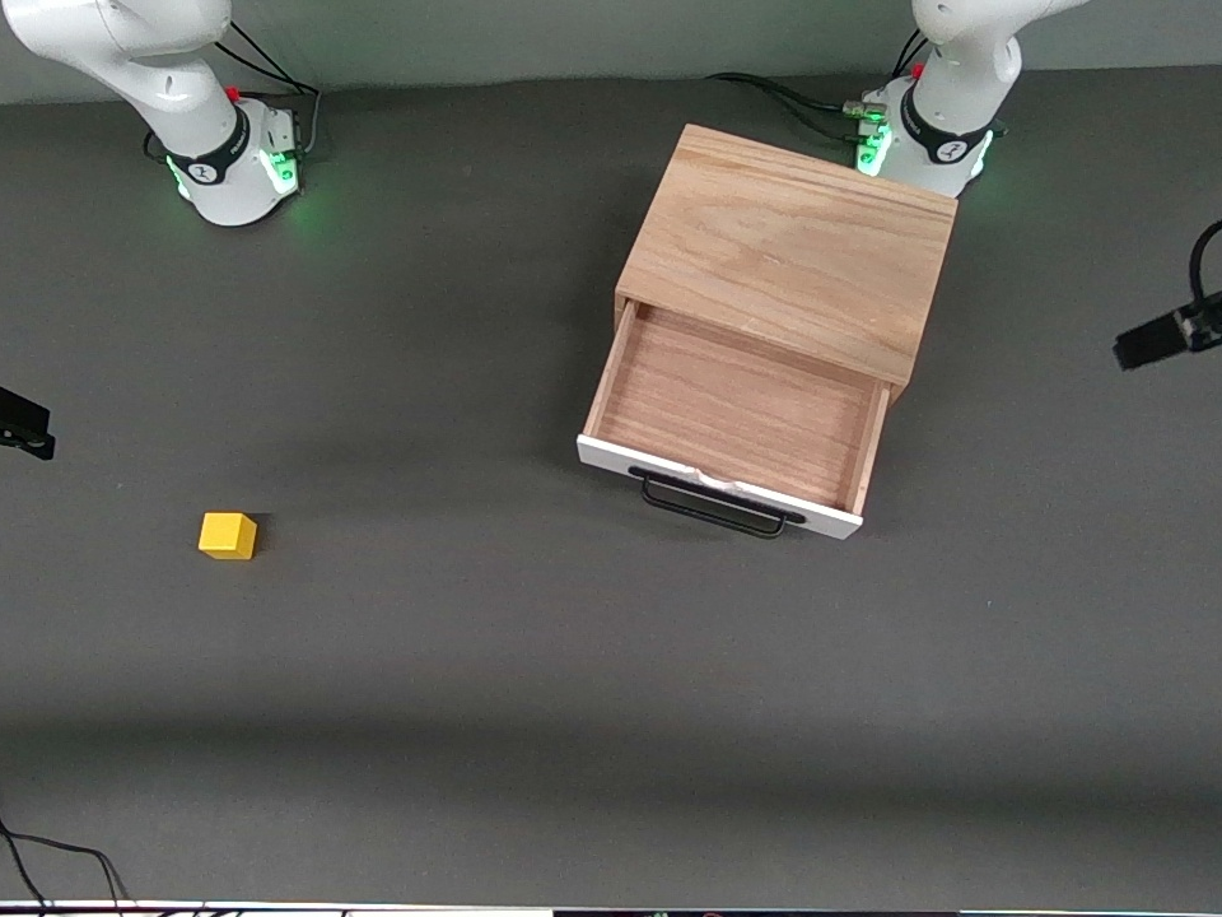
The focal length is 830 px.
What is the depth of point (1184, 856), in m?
0.914
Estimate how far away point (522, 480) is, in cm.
110.8
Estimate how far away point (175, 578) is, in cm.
107.0
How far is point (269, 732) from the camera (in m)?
1.003
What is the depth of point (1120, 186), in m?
1.226
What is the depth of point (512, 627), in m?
1.039
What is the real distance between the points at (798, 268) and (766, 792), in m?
0.607
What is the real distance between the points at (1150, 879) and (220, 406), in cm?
126.6
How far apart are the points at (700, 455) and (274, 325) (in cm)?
64.8
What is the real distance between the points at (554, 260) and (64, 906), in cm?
101.2
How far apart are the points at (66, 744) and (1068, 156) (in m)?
1.601
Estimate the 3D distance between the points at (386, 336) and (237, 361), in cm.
21.5
